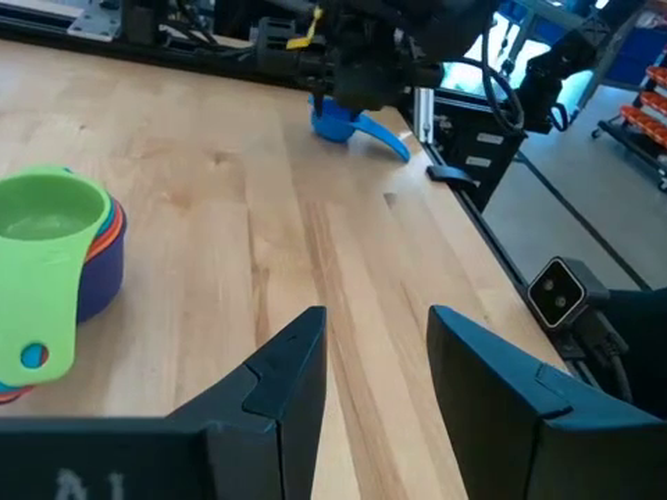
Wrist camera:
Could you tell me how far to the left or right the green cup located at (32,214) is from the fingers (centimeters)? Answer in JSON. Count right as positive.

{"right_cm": -18.6}

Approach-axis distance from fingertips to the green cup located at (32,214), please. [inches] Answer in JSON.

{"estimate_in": 6.0}

